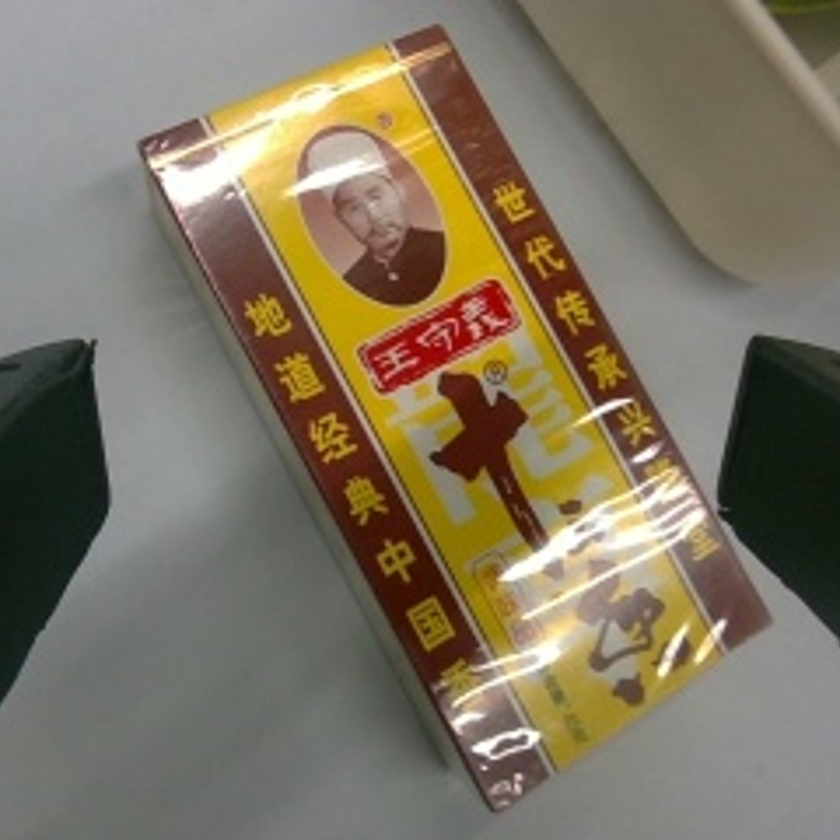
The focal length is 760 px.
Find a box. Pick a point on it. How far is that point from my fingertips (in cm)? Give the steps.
Where the fingertips would meet: at (400, 387), depth ~ 10.8 cm
Box: at (523, 533), depth ~ 12.3 cm
Forward = object depth - fingertip depth = 12.3 - 10.8 = 1.5 cm
Right of the fingertips ~ 2.1 cm
Down from the fingertips ~ 2.3 cm
Distance = sqrt(forward**2 + right**2 + down**2) = sqrt(1.5**2 + 2.1**2 + 2.3**2) = 3.5 cm
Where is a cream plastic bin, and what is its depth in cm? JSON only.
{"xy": [771, 162], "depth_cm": 12.7}
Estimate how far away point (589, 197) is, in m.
0.163
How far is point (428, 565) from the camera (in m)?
0.120
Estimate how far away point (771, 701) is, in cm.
15.2
